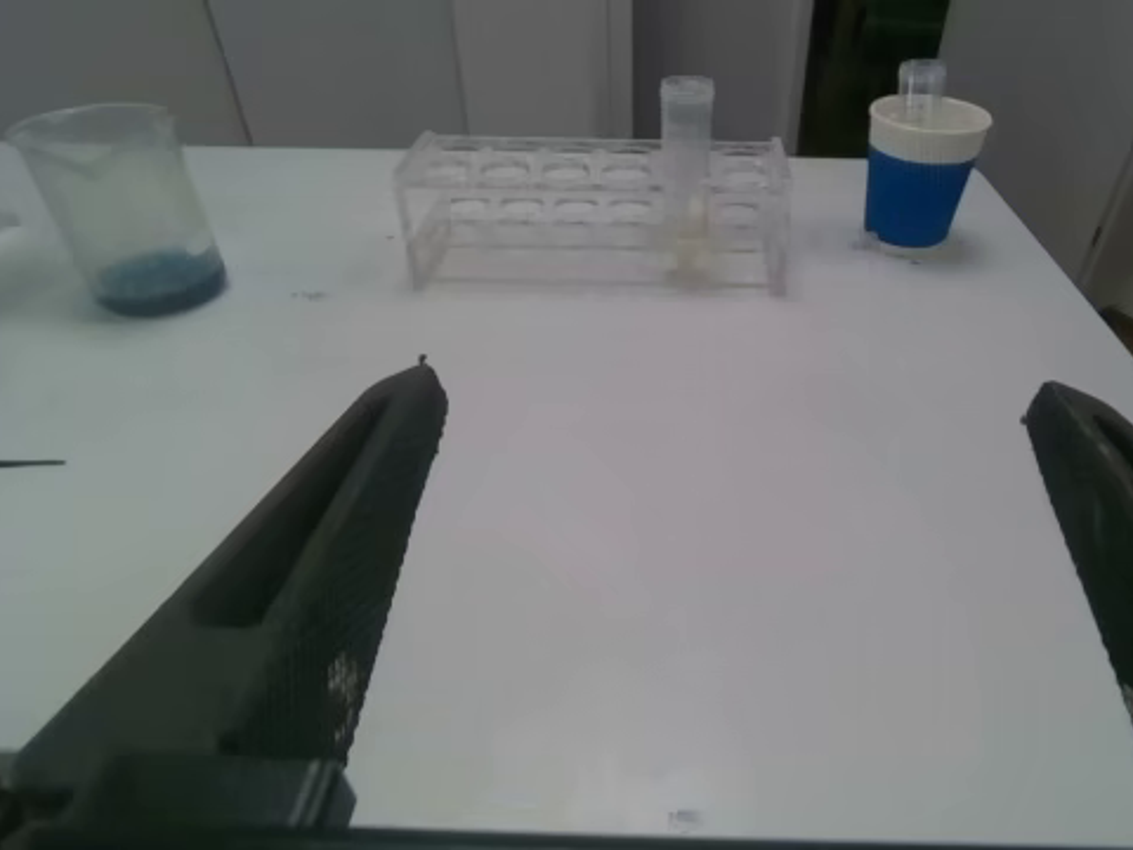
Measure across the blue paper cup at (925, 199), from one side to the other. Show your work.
Physical size ≈ 8.5 cm
Edge pixels: (923, 247), (930, 123)
Size in the image = √((930 - 923)² + (247 - 123)²) = 124 px
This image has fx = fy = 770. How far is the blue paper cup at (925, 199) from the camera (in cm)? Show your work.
Depth = focal length × physical size / size in the image = 770 × 8.5 / 124 = 52.8 cm
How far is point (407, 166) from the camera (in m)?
0.471
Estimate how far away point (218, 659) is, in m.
0.070
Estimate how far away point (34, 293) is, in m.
0.480
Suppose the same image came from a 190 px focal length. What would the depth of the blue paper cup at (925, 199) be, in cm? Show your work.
Depth = focal length × physical size / size in the image = 190 × 8.5 / 124 = 13.0 cm
